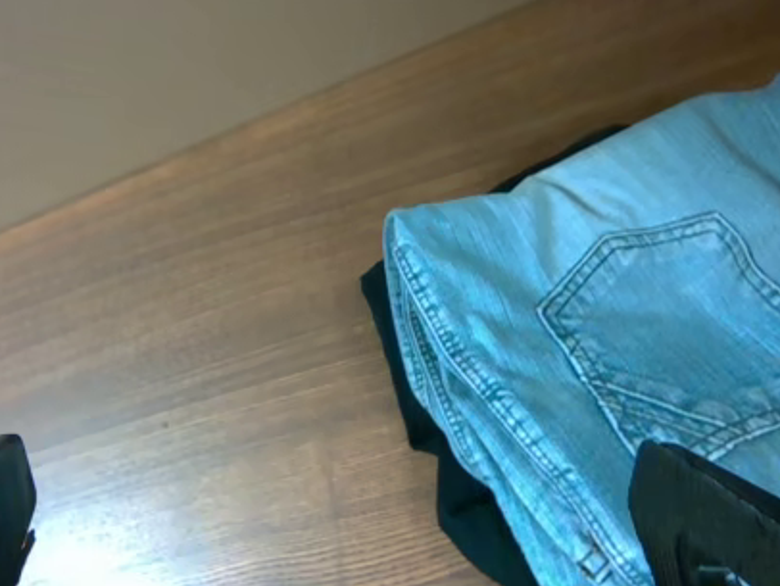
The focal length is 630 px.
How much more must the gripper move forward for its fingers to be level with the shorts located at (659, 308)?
Looks like 21.2 cm.

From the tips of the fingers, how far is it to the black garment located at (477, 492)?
About 25.1 cm straight-line.

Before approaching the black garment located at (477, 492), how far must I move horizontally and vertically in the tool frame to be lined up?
Go 6.6 cm right and 17.8 cm down.

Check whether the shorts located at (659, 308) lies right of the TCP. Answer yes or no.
Yes

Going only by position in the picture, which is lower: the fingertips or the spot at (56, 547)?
In the picture, the spot at (56, 547) appears lower than the fingertips.

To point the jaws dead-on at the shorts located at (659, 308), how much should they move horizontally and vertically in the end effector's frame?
Go 16.4 cm right and 9.7 cm down.

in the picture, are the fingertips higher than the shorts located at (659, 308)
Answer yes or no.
No.

